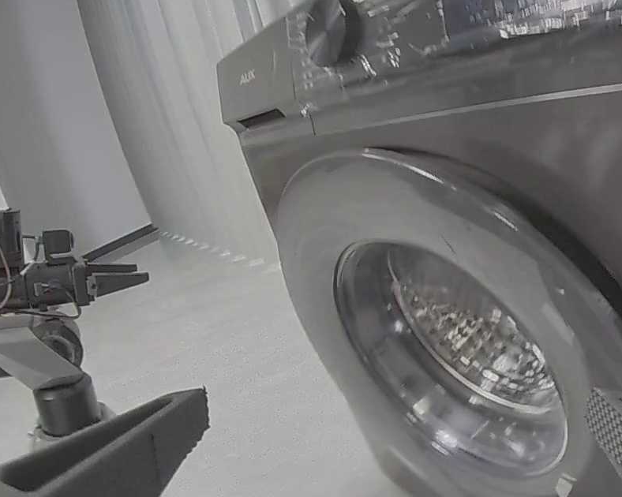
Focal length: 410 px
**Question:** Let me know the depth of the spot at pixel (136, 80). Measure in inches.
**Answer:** about 99.0 in

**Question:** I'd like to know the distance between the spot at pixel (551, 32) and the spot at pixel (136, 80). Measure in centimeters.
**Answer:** about 285.5 cm

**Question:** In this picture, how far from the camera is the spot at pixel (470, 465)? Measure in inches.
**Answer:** about 17.4 in

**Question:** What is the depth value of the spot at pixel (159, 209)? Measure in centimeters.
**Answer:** about 343.3 cm

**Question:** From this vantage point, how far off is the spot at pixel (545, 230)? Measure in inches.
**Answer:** about 9.1 in

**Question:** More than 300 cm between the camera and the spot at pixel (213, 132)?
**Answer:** no

